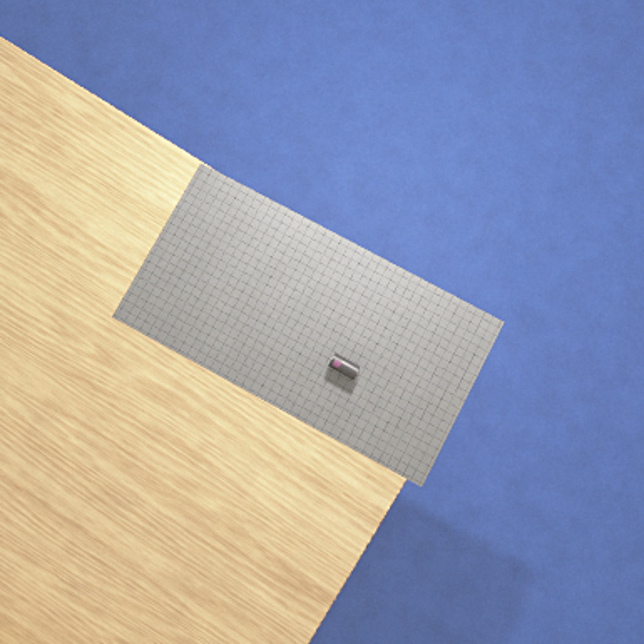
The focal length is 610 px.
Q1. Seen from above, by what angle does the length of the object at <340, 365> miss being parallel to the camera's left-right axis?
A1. roughly 29 deg

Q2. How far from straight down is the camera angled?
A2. roughly 3 deg

